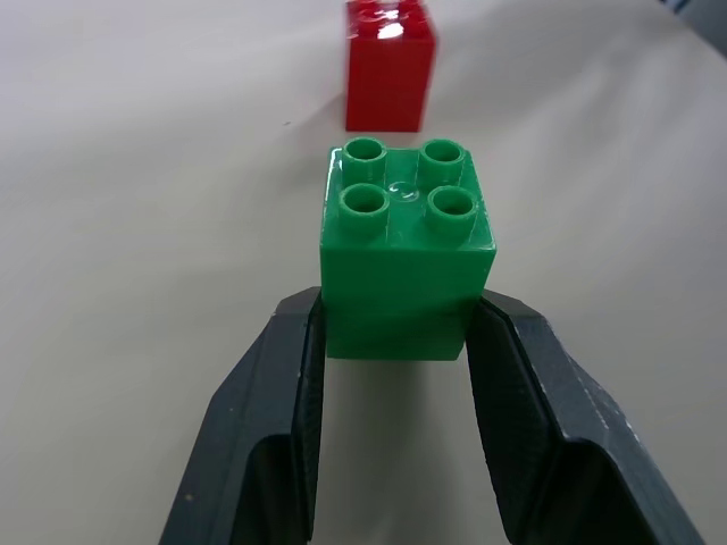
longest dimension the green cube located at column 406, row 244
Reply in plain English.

I'd say 4.9 cm.

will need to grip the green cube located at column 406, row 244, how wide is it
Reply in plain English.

Around 3.2 cm, I'd say.

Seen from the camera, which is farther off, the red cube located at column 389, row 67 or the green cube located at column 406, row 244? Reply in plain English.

The red cube is further away.

